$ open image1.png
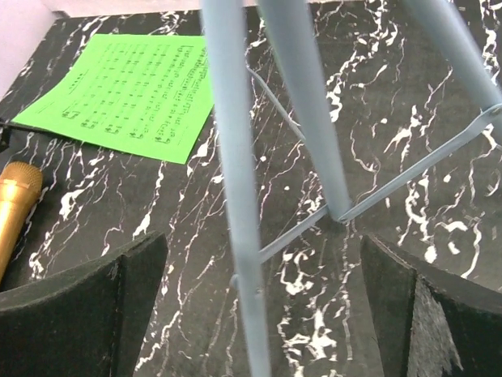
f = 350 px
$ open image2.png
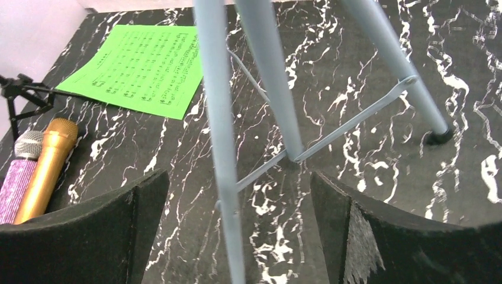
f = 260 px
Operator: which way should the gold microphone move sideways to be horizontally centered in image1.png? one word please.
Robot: right
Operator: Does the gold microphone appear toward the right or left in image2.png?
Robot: left
